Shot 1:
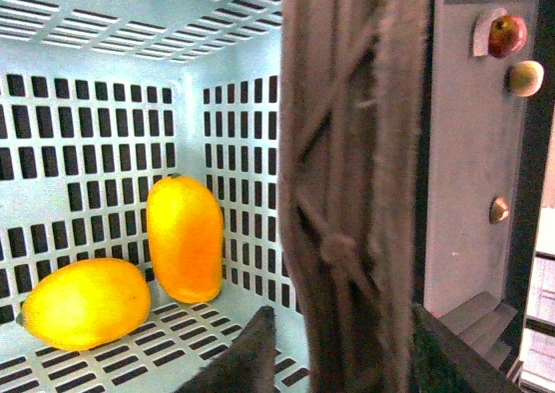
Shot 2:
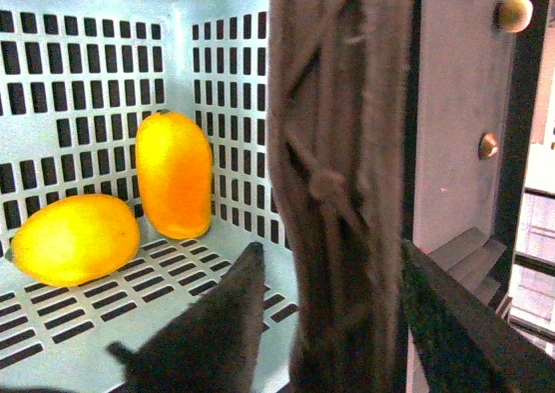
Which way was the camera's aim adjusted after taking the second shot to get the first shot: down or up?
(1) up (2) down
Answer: 1
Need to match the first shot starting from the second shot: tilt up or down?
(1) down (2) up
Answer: 2
